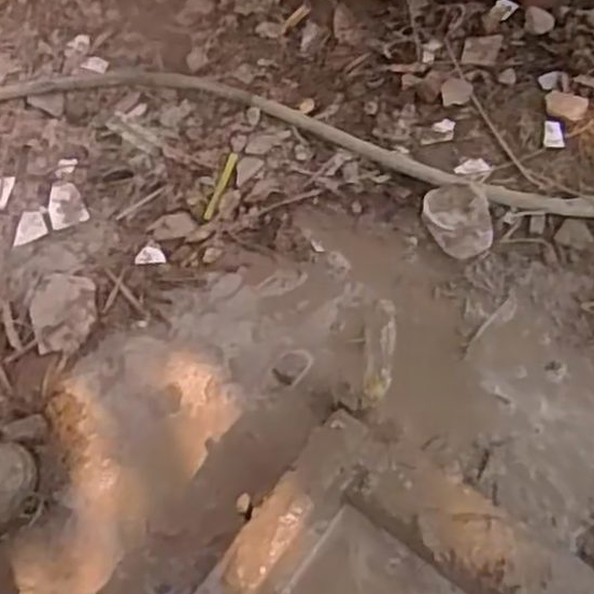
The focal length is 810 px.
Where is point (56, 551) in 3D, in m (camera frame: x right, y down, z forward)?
(-0.247, 0.260, 0.923)

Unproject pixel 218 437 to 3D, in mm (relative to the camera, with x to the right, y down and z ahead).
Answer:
(-83, 151, 936)

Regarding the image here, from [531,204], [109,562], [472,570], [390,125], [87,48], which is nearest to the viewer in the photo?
[472,570]

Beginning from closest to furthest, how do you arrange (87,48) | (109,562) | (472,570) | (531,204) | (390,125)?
(472,570) < (109,562) < (531,204) < (390,125) < (87,48)

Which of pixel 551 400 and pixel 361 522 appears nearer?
pixel 361 522

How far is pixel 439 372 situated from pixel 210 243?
34.2cm

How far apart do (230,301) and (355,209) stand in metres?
0.197

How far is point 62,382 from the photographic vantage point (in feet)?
3.284

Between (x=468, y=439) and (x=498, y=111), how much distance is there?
46.2 cm

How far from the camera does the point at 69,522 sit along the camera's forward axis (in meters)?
0.938

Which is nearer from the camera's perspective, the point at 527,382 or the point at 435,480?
the point at 435,480

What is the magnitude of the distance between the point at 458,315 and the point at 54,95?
2.244 ft

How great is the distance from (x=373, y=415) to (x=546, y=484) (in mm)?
193

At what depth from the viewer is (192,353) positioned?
0.996 meters

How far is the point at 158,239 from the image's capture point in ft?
3.528

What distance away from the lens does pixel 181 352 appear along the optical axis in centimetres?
99.9

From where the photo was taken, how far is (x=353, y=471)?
0.754 meters

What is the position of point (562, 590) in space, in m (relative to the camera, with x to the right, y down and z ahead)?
(0.216, 0.235, 0.675)

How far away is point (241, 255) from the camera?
3.424 feet

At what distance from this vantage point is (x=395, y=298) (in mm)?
981

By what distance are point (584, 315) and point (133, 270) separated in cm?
56.1

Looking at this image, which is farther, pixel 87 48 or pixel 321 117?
pixel 87 48

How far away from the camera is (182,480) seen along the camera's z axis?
915 mm
